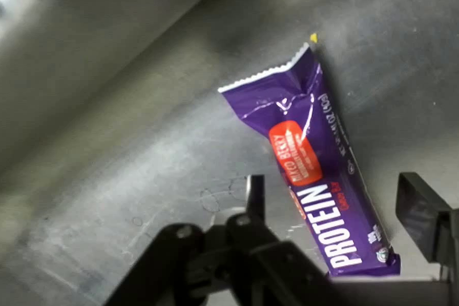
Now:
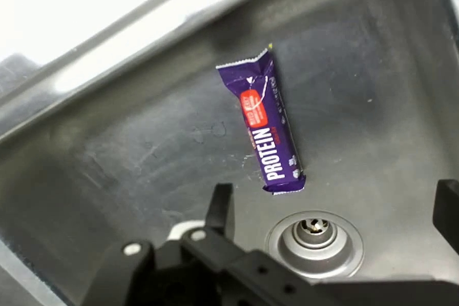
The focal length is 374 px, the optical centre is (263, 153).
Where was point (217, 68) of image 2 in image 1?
[221, 92]
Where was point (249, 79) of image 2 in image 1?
[281, 103]
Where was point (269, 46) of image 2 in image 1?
[312, 38]
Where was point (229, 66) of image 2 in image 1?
[243, 86]
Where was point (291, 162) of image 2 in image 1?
[371, 237]
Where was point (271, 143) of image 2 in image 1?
[333, 210]
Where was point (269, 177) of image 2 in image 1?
[335, 263]
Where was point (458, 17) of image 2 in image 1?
out of view
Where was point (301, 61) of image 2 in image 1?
[375, 58]
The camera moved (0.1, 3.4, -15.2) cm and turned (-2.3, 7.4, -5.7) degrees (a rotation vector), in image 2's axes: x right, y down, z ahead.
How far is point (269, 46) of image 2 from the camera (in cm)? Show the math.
Match in image 1: (312, 38)
Lens distortion: small
Corrected for the turn = (312, 38) rotated by (2.3, -7.4, 5.7) degrees = (276, 26)
Parallax in y = 26 - 46 = -20 px
Pixels from centre = 26 - 153 = -127 px
Depth = (focal length × move down - pixels from centre × move ahead) / parallax = (374 × 3.4 - (-127) × (-15.2)) / (-20) = (1271.6 - 1930.4) / (-20) = -658.8 / (-20) = 32.9 cm
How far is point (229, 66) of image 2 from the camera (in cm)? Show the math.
Match in image 1: (243, 86)
Lens distortion: small
Corrected for the turn = (243, 86) rotated by (2.3, -7.4, 5.7) degrees = (201, 65)
Parallax in x = 201 - 229 = -28 px
Pixels from centre = 201 - 263 = -62 px
Depth = (focal length × move right - pixels from centre × move ahead) / parallax = (374 × 0.1 - (-62) × (-15.2)) / (-28) = (37.4 - 942.4) / (-28) = -905 / (-28) = 32.3 cm
